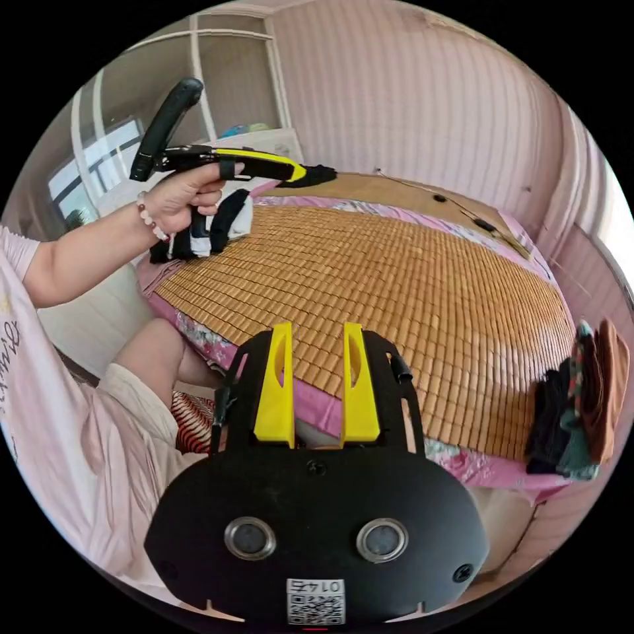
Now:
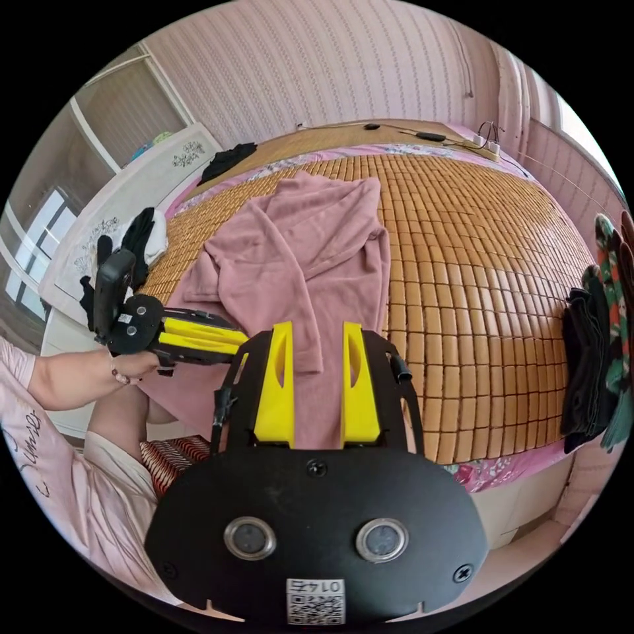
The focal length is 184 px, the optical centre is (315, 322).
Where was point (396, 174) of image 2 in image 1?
[453, 255]
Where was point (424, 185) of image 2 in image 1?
[471, 270]
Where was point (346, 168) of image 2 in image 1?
[417, 235]
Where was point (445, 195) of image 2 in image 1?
[482, 283]
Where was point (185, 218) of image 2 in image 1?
[268, 214]
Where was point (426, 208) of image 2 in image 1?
[467, 289]
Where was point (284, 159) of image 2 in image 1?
[365, 202]
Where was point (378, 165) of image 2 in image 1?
[442, 242]
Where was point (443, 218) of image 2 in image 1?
[477, 300]
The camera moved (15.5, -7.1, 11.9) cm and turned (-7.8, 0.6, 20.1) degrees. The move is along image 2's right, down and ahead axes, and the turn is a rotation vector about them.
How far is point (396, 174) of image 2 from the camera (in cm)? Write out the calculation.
Match in image 1: (453, 255)
Lens distortion: too large to triangulate
Depth ≈ 38.6 cm
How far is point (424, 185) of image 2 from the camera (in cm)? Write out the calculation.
Match in image 1: (471, 270)
Lens distortion: too large to triangulate
Depth ≈ 34.1 cm
